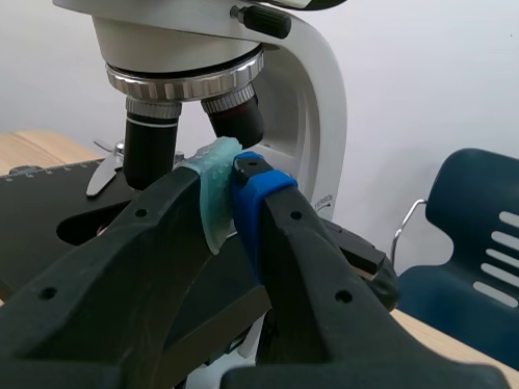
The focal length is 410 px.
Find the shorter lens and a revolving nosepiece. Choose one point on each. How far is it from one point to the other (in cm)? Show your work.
Shorter lens: at (237, 113), depth: about 17.5 cm
Revolving nosepiece: at (185, 78), depth: about 15.2 cm
Gap in the image plane: about 2.1 cm
Depth gap = 17.5 - 15.2 = 2.3 cm
Distance = sqrt(gap in the image plane^2 + depth gap^2) = sqrt(2.1^2 + 2.3^2) = 3.1 cm
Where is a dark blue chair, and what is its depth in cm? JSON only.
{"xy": [492, 243], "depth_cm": 99.3}
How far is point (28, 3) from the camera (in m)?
1.014
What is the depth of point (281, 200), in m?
0.099
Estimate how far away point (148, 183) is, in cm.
17.9
